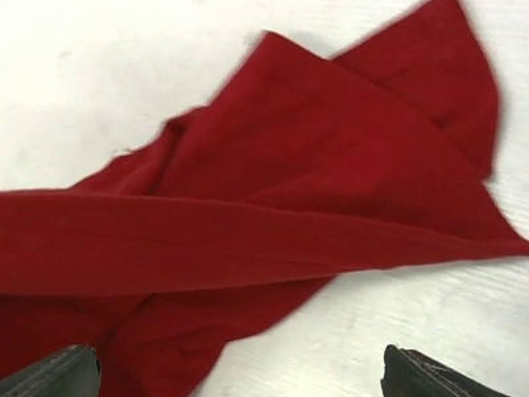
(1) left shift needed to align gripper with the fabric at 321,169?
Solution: No
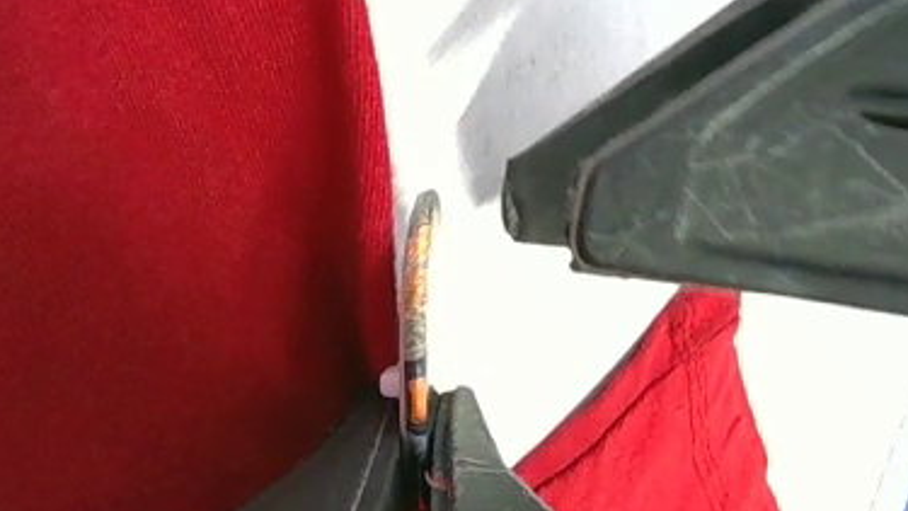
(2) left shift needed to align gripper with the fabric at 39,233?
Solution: Yes
